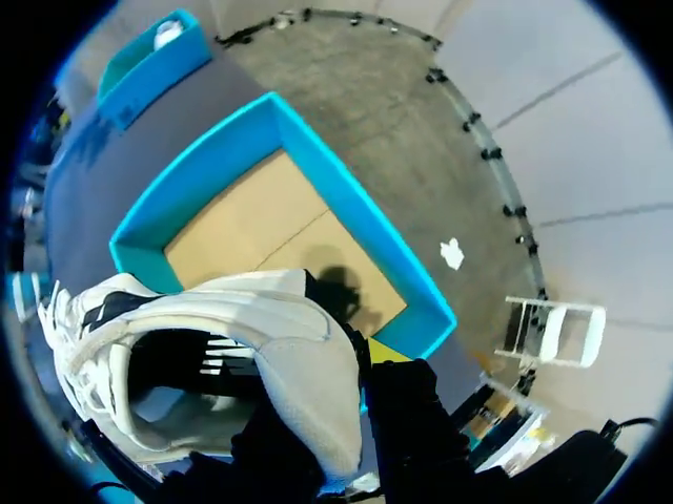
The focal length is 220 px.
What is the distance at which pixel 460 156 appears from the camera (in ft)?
4.311

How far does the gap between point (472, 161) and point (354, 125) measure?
88.9 centimetres

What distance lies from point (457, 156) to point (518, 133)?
541mm

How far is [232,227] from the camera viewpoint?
32.2 centimetres

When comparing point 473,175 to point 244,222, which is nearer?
point 244,222

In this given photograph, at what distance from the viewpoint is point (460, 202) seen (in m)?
1.297

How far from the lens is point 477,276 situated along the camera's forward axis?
1.317m

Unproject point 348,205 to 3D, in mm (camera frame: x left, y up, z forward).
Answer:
(4, 66, 271)

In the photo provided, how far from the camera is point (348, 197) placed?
25.4cm

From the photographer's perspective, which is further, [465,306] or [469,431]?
[465,306]

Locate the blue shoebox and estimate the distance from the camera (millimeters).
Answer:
[363,208], 240 millimeters

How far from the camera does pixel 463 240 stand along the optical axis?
1.295 m

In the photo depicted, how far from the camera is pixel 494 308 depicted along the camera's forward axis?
4.438 feet

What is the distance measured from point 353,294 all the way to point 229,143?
0.295 metres

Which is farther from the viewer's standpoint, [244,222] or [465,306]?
[465,306]

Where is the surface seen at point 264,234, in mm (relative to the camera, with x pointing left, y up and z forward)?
(139, 38, 333)

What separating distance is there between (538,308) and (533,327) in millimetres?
185

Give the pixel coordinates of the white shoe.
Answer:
(263,315)

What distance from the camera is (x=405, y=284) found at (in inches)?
11.77
